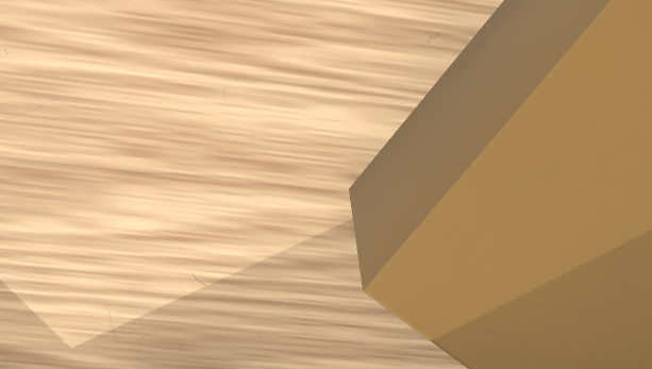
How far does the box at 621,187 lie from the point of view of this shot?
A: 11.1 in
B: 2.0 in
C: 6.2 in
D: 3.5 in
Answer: D
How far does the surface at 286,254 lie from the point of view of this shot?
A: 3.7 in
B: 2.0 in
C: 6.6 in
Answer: C
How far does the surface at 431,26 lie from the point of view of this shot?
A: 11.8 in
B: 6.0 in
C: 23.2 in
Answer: B
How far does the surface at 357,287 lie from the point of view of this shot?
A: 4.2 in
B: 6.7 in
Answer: B
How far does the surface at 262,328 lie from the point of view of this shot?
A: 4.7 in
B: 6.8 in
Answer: B
